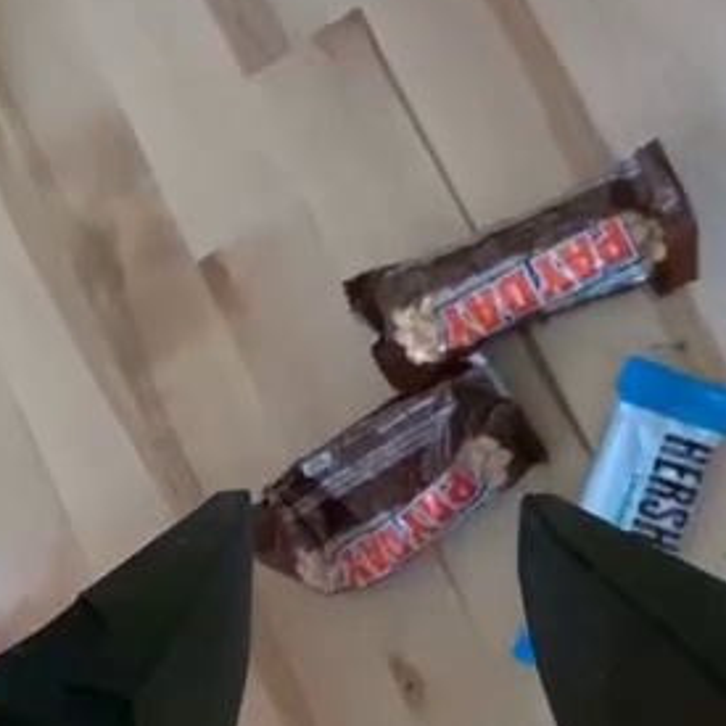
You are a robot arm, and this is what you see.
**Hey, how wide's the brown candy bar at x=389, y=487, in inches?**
1.6 inches

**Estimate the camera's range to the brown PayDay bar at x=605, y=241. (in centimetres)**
23.0 centimetres

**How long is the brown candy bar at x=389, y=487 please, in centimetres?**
8.8 centimetres

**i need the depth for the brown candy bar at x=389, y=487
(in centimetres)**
25.2 centimetres

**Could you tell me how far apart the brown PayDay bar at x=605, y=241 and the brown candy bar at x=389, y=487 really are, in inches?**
3.6 inches

